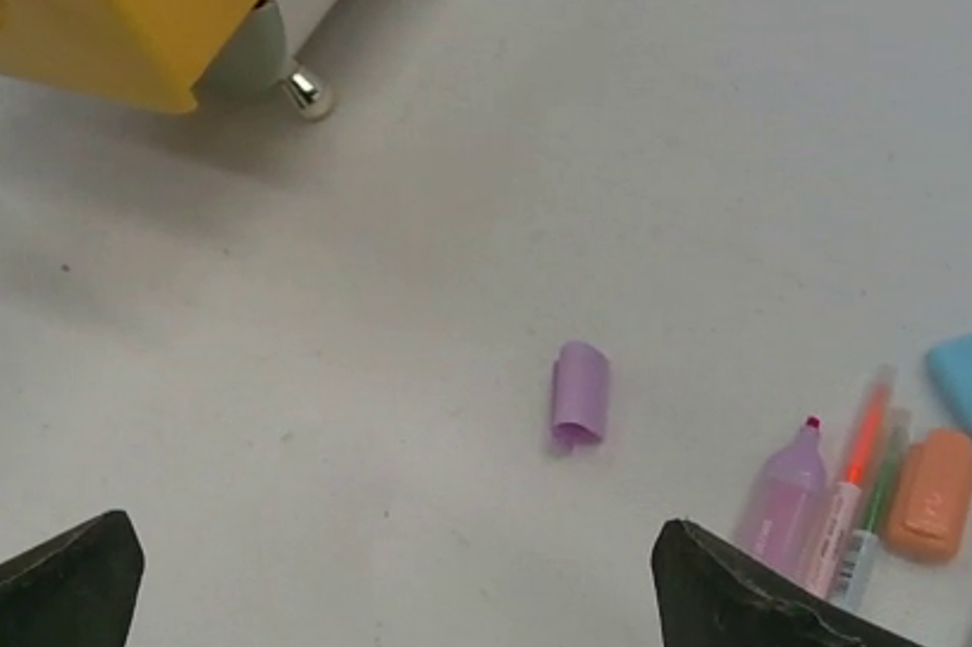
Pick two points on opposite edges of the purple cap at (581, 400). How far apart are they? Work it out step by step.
Physical span ≈ 4.2 cm
Endpoints: (581, 342), (581, 442)
Span in pixels = 442 - 342 = 100 px
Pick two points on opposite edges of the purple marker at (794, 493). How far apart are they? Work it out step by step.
Physical span ≈ 2.2 cm
Endpoints: (758, 482), (817, 501)
Span in pixels = √((817 - 758)² + (501 - 482)²) = 62 px
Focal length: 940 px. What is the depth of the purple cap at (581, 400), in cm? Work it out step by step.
Distance from the camera = focal length · physical span / span in pixels = 940 · 4.2 / 100 = 39.5 cm
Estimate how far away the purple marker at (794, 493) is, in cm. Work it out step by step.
Distance from the camera = focal length · physical span / span in pixels = 940 · 2.2 / 62 = 33.4 cm
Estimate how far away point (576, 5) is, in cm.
50.4
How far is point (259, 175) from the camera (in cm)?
52.2
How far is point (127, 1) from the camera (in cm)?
36.3
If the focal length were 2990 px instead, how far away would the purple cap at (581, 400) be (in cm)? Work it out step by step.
Distance from the camera = focal length · physical span / span in pixels = 2990 · 4.2 / 100 = 125.6 cm
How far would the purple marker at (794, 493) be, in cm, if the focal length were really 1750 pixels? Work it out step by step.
Distance from the camera = focal length · physical span / span in pixels = 1750 · 2.2 / 62 = 62.1 cm
